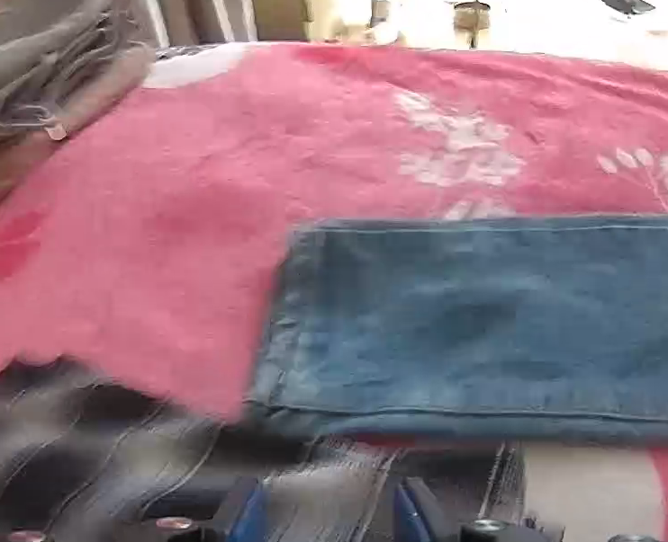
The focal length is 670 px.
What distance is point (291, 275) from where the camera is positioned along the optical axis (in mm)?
343

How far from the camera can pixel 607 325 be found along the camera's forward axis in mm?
288

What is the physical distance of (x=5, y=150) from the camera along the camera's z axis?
49.5 cm

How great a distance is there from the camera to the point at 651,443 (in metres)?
0.24
